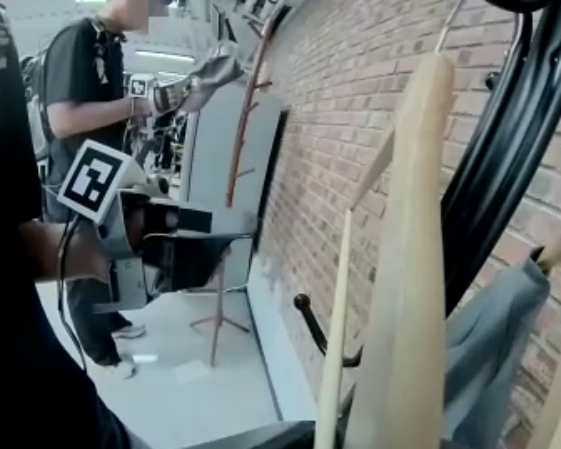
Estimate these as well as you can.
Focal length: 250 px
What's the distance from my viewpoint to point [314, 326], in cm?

~28.4 centimetres

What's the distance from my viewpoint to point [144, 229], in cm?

~23.5 centimetres

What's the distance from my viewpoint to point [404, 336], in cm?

~6.1 centimetres

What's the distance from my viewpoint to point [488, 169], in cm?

~13.2 centimetres

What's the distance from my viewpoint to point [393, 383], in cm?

~5.6 centimetres

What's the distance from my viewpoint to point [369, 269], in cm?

~68.1 centimetres

